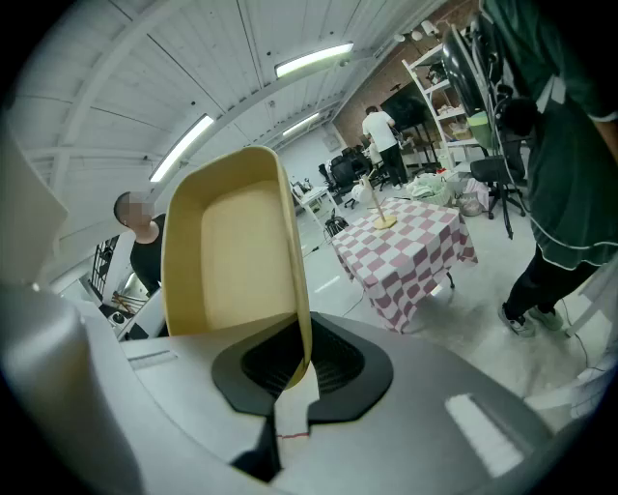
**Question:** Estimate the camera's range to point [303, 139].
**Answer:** about 5032 mm

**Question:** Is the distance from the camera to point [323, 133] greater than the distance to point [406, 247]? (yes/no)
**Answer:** yes

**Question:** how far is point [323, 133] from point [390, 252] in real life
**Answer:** about 6196 mm

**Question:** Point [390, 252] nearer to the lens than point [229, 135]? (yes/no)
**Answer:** yes

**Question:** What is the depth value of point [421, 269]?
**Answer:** about 600 mm

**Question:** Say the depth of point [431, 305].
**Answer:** about 901 mm

